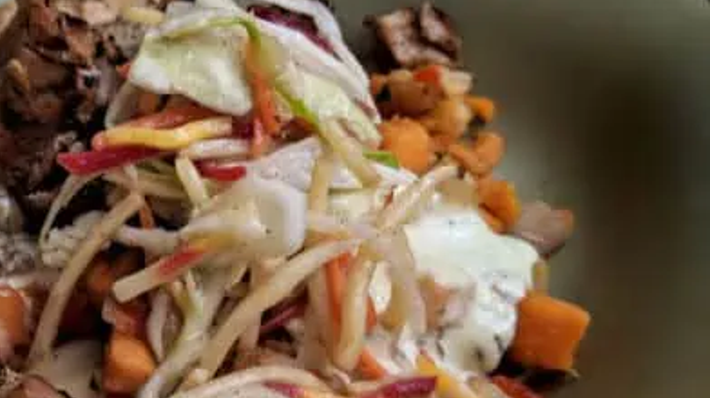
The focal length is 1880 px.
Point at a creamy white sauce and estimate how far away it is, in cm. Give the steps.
Pixel: (473, 286)
Edges: (410, 369), (484, 221)
Size in the image = √((484 − 410)² + (369 − 221)²) = 165 px
Actual size ≈ 3.8 cm
Distance = focal length × actual size ÷ size in the image = 1880 × 3.8 ÷ 165 = 43.3 cm
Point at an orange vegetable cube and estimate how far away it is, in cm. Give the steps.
Pixel: (547, 331)
Edges: (529, 366), (564, 301)
Size in the image = √((564 − 529)² + (366 − 301)²) = 74 px
Actual size ≈ 1.7 cm
Distance = focal length × actual size ÷ size in the image = 1880 × 1.7 ÷ 74 = 43.2 cm
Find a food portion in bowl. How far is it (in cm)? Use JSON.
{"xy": [158, 265], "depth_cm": 40.7}
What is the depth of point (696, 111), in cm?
45.0
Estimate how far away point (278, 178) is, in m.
0.416
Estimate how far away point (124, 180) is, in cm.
42.1
